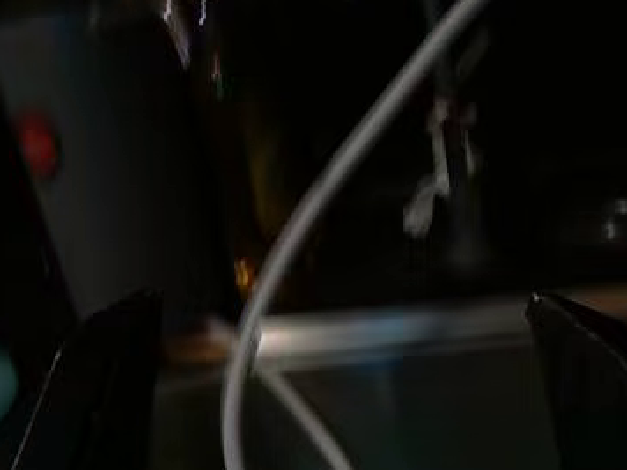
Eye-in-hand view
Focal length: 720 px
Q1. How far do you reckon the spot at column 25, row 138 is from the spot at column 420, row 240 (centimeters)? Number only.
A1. 30.7

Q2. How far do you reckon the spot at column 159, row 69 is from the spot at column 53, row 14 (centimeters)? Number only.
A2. 7.5

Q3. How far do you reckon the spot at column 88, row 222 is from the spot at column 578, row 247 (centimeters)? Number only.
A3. 34.4

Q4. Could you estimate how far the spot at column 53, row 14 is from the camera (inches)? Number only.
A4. 17.2

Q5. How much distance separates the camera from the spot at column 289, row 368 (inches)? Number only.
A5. 20.1

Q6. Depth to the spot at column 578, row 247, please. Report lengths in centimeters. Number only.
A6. 51.4

